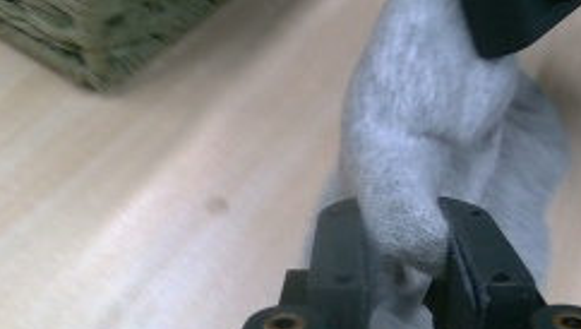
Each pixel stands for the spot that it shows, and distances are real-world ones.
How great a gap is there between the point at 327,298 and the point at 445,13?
6.4cm

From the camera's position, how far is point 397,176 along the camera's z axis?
9.6cm

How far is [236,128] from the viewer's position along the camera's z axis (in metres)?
0.179

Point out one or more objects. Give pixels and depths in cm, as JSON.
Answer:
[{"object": "grey knitted sock", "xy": [418, 126], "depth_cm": 10.2}]

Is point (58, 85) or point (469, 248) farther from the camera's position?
point (58, 85)

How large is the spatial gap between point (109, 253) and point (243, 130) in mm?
59

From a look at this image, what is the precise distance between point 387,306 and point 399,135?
3.5 cm

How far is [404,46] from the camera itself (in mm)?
103

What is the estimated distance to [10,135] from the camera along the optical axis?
160mm

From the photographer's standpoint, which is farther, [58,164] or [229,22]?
[229,22]

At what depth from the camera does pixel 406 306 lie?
0.105 m

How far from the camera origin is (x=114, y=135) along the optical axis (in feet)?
0.548

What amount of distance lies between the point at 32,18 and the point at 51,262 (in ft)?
0.241

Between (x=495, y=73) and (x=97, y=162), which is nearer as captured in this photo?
(x=495, y=73)

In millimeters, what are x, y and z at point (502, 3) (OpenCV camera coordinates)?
(43, -32, 103)

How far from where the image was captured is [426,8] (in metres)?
0.103

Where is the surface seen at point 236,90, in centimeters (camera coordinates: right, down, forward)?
(-1.8, -2.6, 18.9)

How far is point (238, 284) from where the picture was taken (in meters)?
0.145
